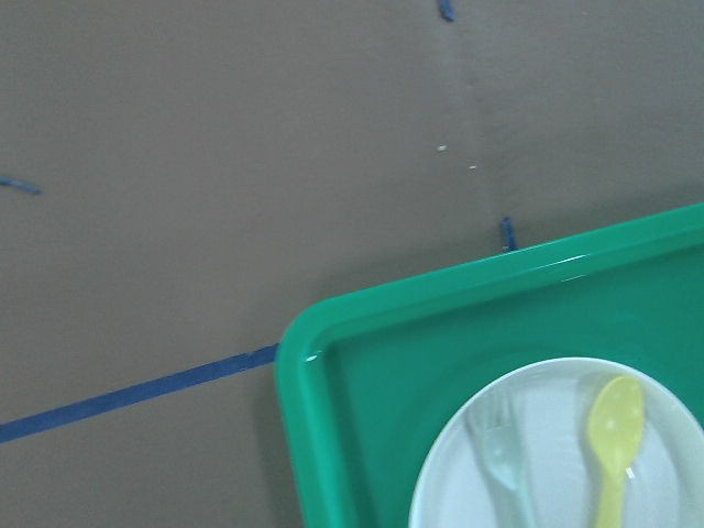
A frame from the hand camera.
Next, the distance between point 193,41 and point 660,267.
A. 657 millimetres B. 329 millimetres
B

the camera and point 187,230 less than 100 millimetres apart?
A. No B. Yes
A

Estimate the distance that separates point 153,471 and point 187,230.
A. 70 millimetres B. 17 millimetres C. 140 millimetres D. 35 millimetres
C

Does point 193,41 fall at a range of less than 500 millimetres from the camera?
A. No B. Yes
B

Say which is more distant from the camera: point 153,471 or point 659,100.
A. point 153,471 B. point 659,100
B

